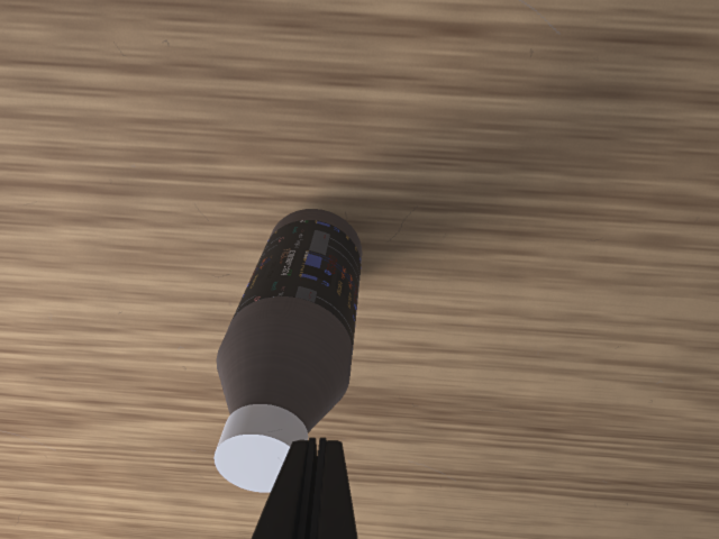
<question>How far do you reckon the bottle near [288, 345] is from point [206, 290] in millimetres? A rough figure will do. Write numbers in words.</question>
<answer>one hundred forty-six millimetres</answer>
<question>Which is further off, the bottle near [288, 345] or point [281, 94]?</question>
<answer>point [281, 94]</answer>
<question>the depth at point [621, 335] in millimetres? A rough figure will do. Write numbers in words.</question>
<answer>three hundred thirteen millimetres</answer>
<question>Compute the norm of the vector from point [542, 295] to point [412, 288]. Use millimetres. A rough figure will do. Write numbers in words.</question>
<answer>seventy-nine millimetres</answer>
